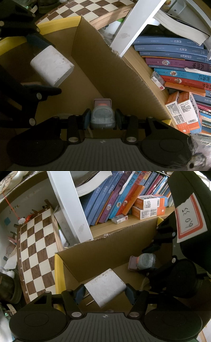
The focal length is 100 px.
Q: distance the small grey toy car at 102,117 and the cardboard box at 105,73
[inches] Number only.
A: 3.2
Q: Which is more close to camera, the cardboard box at 105,73 or the spot at pixel 164,63?
A: cardboard box at 105,73
Q: Would the spot at pixel 84,28 be farther from the viewpoint than the spot at pixel 32,26?
A: Yes.
Q: What's the depth to the small grey toy car at 102,117, in inches? Number only.
A: 4.7
